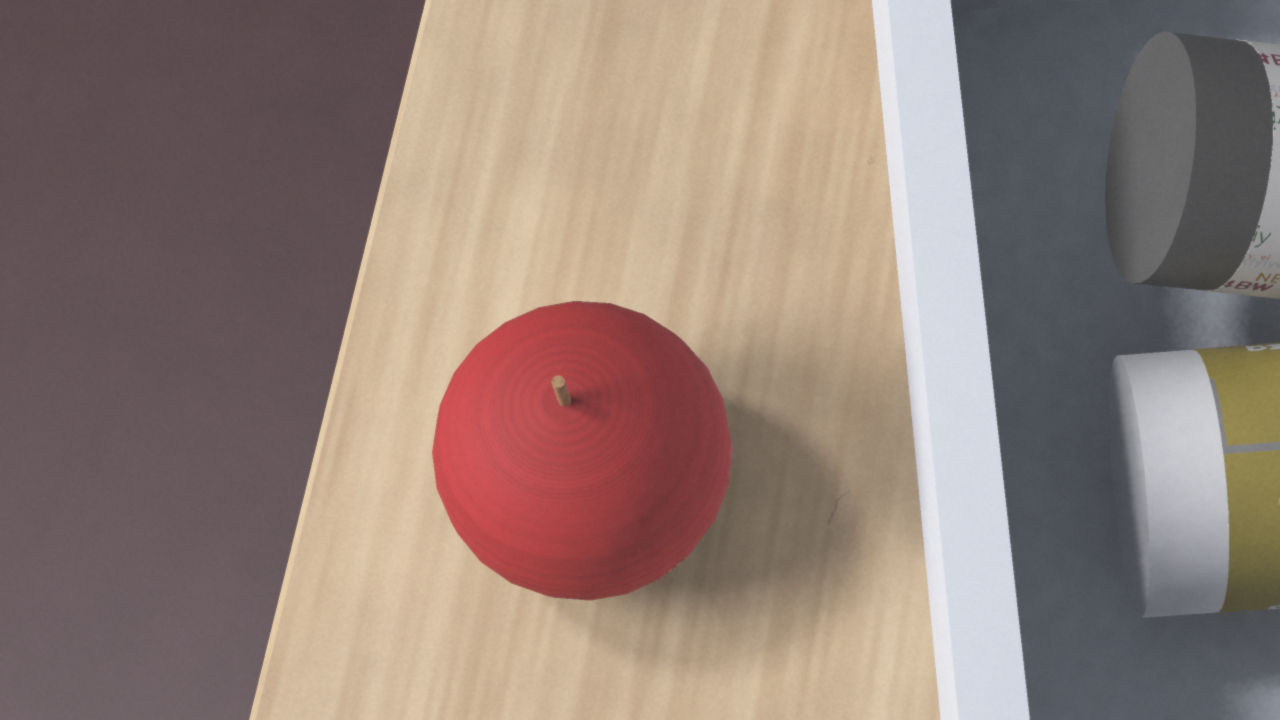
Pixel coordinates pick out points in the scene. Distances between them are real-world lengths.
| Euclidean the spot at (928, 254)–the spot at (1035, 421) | 76 millimeters |
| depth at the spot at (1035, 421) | 507 millimeters |
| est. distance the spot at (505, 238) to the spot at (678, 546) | 101 millimeters |
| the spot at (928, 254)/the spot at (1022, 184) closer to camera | the spot at (928, 254) |
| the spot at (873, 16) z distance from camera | 553 millimeters |
